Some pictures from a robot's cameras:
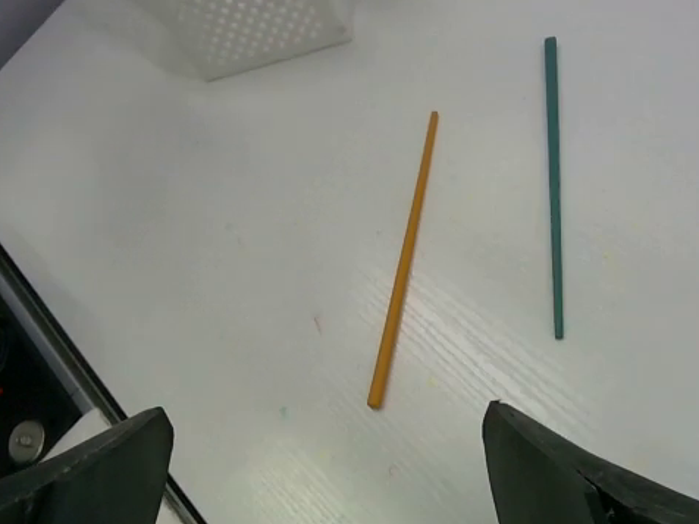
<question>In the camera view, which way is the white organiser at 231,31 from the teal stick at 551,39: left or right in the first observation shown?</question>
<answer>Left</answer>
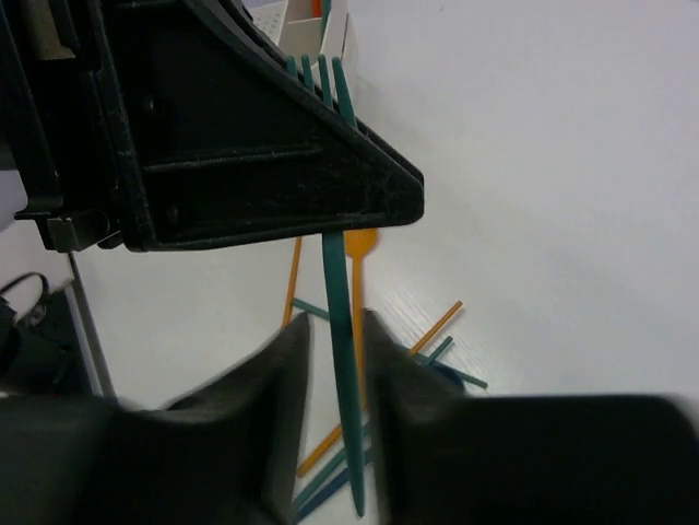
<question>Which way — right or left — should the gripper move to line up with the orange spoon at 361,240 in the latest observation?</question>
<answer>Right</answer>
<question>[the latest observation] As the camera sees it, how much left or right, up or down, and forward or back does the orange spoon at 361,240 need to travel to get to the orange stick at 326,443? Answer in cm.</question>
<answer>2.9 cm left, 16.0 cm down, 7.2 cm back</answer>
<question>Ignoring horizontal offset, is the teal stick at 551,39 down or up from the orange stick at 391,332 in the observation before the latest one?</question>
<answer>Up</answer>
